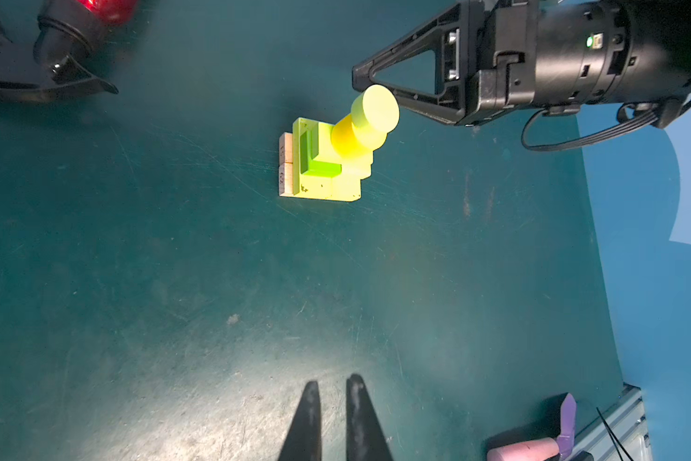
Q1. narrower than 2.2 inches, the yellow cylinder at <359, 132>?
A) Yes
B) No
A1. A

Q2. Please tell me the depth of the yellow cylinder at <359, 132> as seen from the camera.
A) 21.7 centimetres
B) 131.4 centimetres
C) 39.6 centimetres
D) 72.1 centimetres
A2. A

